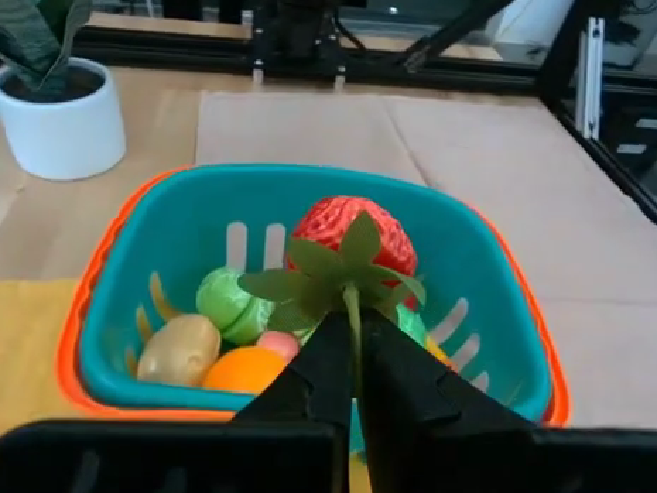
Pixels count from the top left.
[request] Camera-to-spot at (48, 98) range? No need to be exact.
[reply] I'd say 38 centimetres.
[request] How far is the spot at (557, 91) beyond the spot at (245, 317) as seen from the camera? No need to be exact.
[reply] 38 centimetres behind.
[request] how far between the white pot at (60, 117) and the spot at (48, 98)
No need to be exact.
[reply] Around 3 centimetres, point to point.
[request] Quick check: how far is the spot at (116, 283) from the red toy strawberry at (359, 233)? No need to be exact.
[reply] It comes to 16 centimetres.
